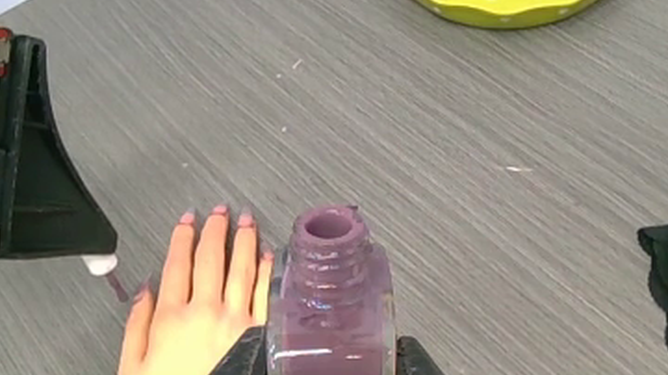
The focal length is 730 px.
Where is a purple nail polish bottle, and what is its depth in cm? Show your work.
Position in the image: (331, 318)
Endpoints: (268, 349), (396, 344)
Apparent size = √((396 - 268)² + (349 - 344)²) = 128 px
Real size ≈ 2.0 cm
Depth = focal length · real size / apparent size = 730 · 2.0 / 128 = 11.4 cm
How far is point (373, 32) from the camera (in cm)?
55.4
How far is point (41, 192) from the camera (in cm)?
34.3
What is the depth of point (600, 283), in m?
0.41
